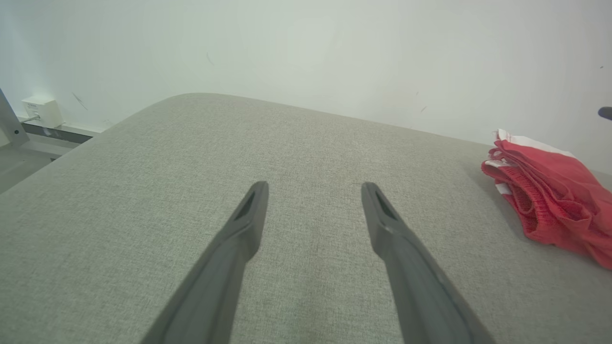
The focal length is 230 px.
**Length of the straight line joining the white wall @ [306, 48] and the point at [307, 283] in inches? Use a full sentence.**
The vector from the white wall @ [306, 48] to the point at [307, 283] has a length of 22.2 inches.

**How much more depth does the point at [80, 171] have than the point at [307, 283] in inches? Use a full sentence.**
The front-to-back separation from the point at [307, 283] back to the point at [80, 171] is 2.3 inches.

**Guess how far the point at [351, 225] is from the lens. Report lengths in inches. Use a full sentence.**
The point at [351, 225] appears at a camera distance of 8.8 inches.

